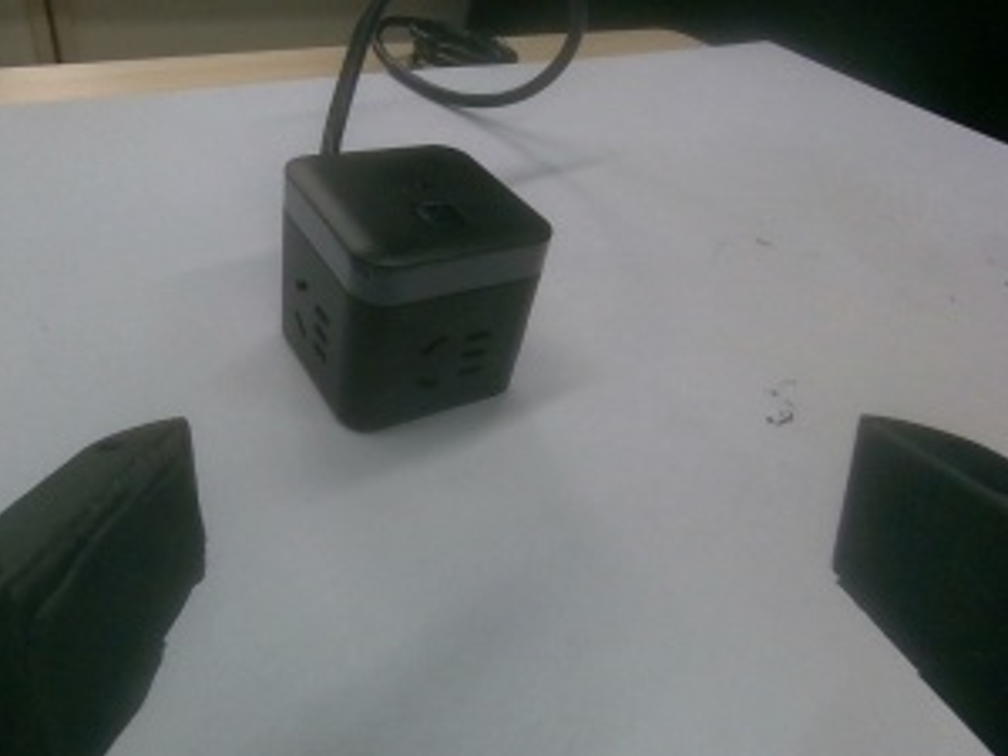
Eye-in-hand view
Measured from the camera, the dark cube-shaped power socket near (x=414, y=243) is 18.1cm away.
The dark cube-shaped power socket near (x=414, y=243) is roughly 7.3cm across.
